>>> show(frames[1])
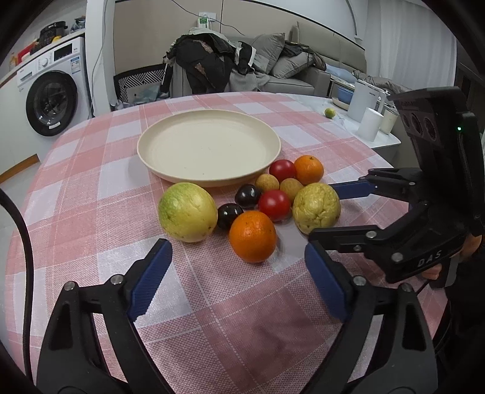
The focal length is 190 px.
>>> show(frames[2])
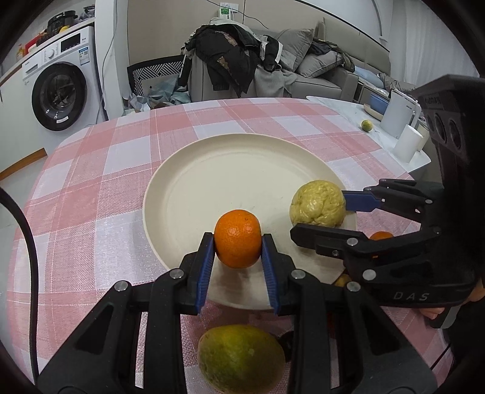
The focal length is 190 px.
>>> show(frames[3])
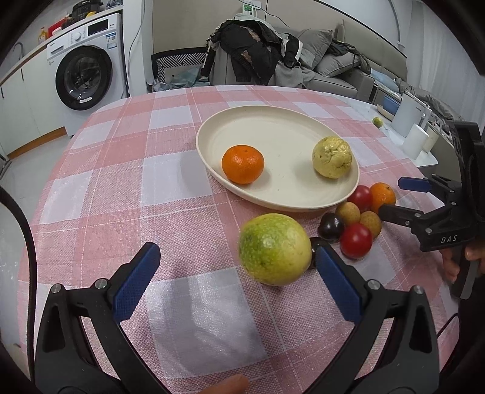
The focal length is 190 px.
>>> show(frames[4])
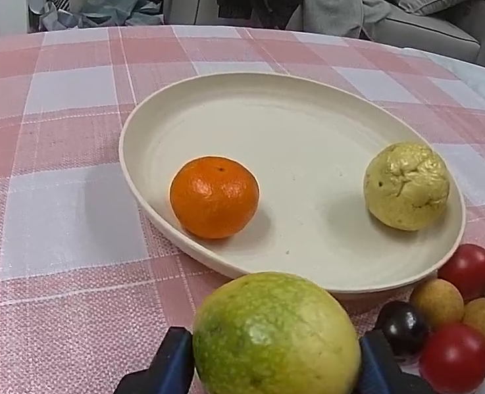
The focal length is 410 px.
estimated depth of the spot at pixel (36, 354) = 5.2 in
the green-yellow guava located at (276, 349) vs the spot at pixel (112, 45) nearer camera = The green-yellow guava located at (276, 349)
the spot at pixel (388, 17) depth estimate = 47.3 in
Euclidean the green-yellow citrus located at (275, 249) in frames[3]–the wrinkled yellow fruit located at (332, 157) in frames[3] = 4.9 in
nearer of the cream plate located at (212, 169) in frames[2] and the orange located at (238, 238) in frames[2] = The orange
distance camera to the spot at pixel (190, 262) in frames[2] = 3.4 in
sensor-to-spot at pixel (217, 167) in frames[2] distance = 8.2 in
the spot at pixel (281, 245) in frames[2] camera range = 6.0 in
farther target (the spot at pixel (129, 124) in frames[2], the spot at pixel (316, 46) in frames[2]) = The spot at pixel (316, 46) in frames[2]
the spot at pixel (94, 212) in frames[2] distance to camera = 6.2 in
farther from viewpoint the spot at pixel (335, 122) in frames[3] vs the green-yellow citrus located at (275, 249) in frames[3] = The spot at pixel (335, 122) in frames[3]
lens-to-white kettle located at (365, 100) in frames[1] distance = 27.3 in
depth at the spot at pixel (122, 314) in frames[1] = 1.9 in
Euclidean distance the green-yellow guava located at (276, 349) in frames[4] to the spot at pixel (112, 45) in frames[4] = 14.3 in
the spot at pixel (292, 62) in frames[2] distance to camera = 42.9 in
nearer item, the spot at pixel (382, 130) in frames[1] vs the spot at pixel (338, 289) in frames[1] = The spot at pixel (338, 289) in frames[1]
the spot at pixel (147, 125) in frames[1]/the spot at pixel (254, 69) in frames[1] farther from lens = The spot at pixel (254, 69) in frames[1]
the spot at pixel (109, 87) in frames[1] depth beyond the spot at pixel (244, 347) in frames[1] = 35.2 in
